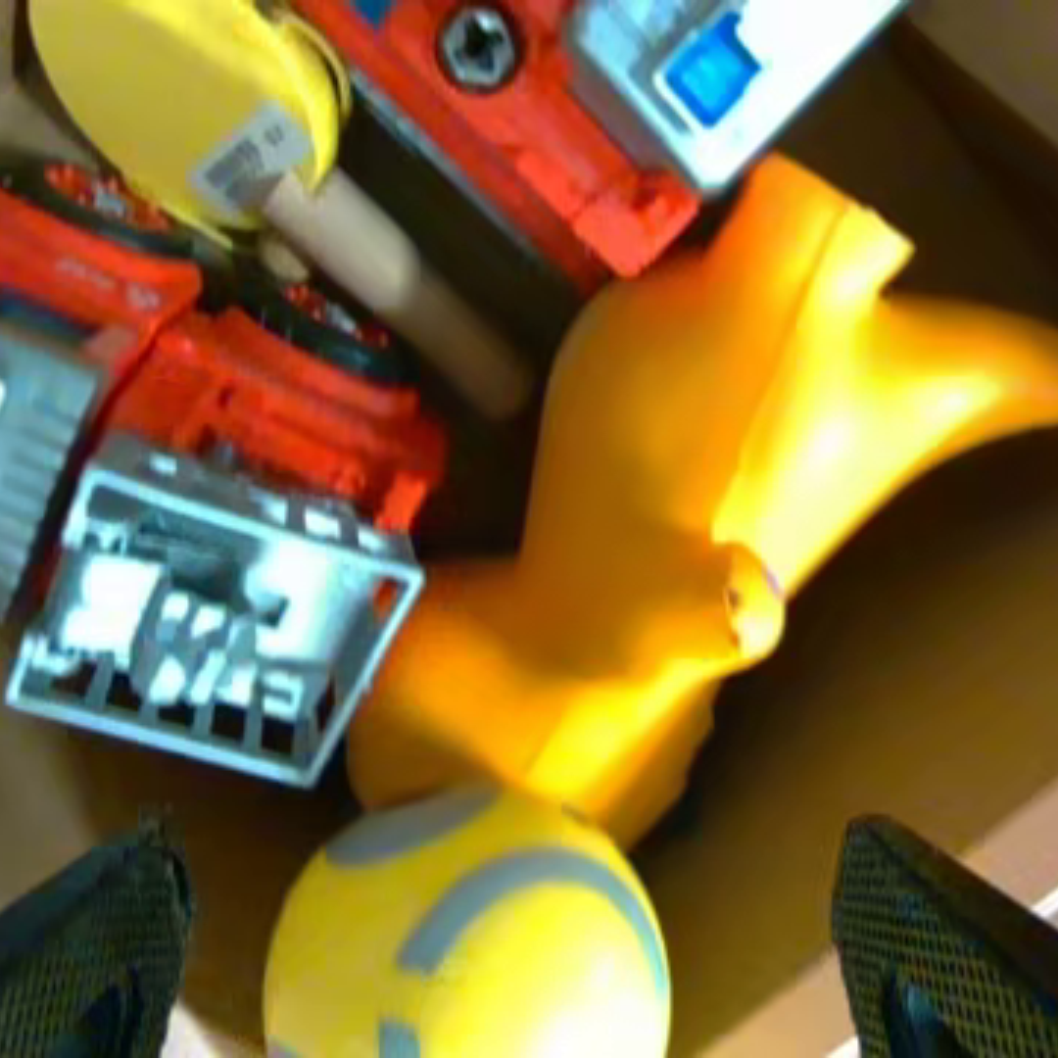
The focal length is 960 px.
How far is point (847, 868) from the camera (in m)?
0.09
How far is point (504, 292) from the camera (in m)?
0.17
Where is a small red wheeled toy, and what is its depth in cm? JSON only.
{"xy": [139, 465], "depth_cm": 11.7}
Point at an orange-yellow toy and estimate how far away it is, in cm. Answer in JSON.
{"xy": [765, 392], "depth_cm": 13.9}
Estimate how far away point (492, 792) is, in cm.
13.9
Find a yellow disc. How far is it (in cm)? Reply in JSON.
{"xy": [198, 83], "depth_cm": 14.2}
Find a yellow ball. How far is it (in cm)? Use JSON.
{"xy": [465, 941], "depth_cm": 11.9}
